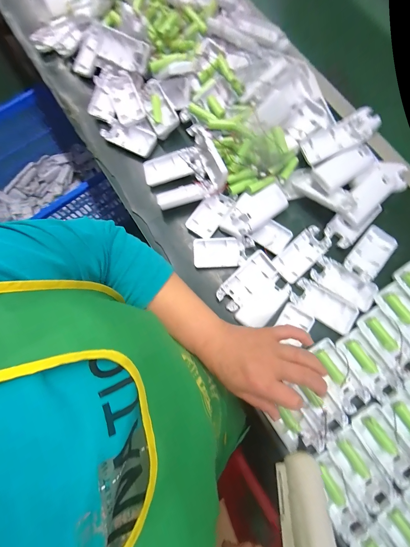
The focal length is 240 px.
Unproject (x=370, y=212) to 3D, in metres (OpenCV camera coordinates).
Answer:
(0.258, -0.095, 0.378)

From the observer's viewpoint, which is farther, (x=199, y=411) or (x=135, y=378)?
(x=199, y=411)

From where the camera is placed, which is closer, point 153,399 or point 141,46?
point 153,399

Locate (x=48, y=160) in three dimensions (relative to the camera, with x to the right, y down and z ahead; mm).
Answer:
(-737, -529, 1138)

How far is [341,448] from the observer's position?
321 millimetres

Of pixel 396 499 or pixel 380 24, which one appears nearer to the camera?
pixel 396 499

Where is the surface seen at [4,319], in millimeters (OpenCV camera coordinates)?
(-136, 31, 164)

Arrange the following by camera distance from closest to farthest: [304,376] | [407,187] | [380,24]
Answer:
[304,376] < [407,187] < [380,24]

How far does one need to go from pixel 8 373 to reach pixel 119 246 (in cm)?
18.7

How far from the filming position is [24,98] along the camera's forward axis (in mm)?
929

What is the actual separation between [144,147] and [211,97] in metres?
0.142

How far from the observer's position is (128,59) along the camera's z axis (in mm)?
428

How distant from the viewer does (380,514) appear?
1.005ft

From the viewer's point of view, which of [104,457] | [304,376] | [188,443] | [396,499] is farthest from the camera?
[396,499]

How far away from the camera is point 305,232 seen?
1.255 feet

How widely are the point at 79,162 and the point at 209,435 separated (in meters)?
1.298

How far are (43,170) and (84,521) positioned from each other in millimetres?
1365

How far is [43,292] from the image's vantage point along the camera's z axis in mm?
194

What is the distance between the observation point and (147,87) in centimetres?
43.1

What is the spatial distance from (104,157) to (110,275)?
27.4 centimetres

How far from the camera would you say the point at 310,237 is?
0.389 m

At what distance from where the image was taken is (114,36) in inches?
16.65

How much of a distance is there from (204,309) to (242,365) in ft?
0.276
